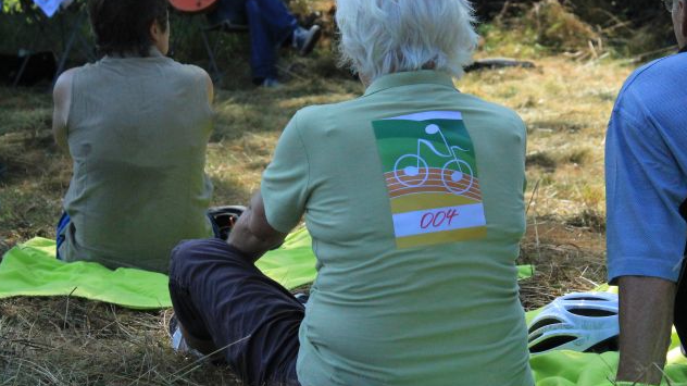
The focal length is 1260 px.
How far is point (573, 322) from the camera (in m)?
3.260
